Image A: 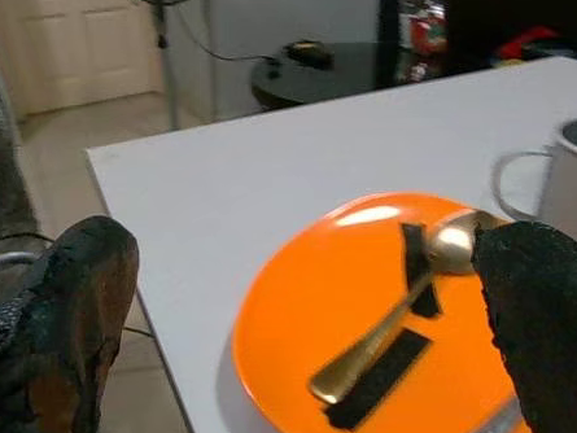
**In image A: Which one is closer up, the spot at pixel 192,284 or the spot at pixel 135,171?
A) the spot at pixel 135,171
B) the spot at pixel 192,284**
B

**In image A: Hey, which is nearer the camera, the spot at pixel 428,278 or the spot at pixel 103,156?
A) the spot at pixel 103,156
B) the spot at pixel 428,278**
B

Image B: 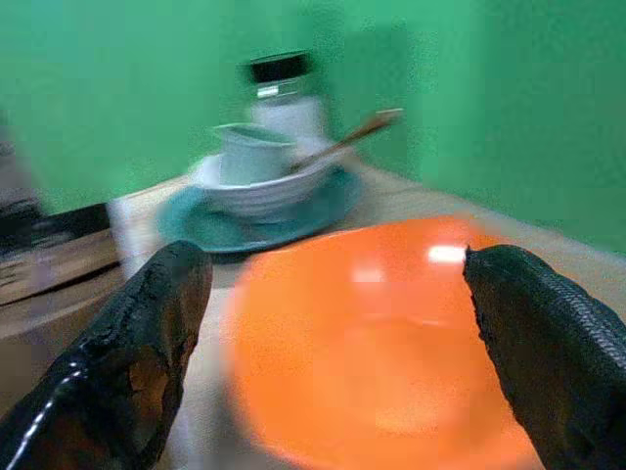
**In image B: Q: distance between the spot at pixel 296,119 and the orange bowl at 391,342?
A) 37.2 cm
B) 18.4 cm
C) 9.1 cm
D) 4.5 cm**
A

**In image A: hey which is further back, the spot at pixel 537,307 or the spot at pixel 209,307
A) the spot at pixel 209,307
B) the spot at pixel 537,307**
A

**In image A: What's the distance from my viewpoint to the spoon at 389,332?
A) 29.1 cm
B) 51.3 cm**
A

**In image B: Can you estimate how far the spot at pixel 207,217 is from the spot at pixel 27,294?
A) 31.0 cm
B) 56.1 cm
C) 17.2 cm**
B

